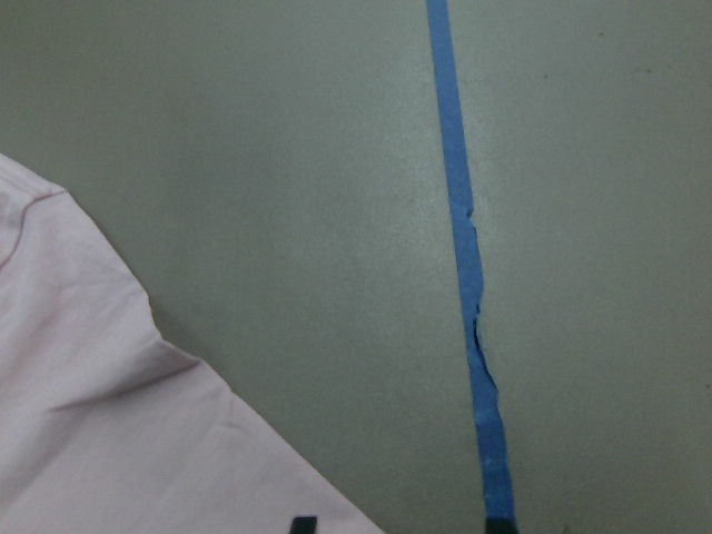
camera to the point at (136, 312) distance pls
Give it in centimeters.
20.6 cm

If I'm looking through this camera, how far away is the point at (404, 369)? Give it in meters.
0.194 m

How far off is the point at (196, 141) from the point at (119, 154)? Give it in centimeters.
3.5 cm

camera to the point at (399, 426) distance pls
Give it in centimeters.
18.7 cm

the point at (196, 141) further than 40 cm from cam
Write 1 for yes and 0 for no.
0

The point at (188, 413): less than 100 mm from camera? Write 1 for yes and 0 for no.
0

